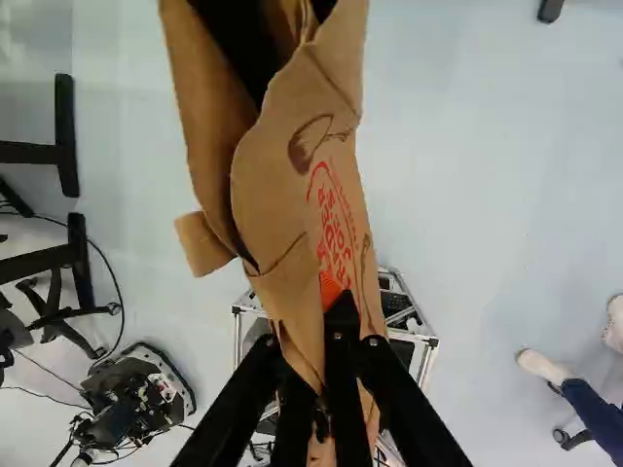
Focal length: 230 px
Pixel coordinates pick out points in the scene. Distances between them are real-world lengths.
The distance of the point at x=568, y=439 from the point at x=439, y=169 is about 164.8 cm.
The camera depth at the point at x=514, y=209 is 101.2 cm.
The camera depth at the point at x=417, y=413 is 9.1 cm.
